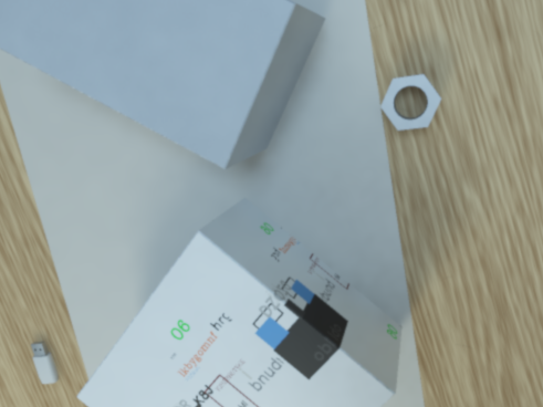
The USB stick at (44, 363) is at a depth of 18.5 in.
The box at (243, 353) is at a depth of 12.6 in.
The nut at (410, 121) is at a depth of 12.9 in.
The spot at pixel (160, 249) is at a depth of 16.5 in.
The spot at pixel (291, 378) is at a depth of 12.4 in.
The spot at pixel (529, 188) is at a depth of 13.1 in.
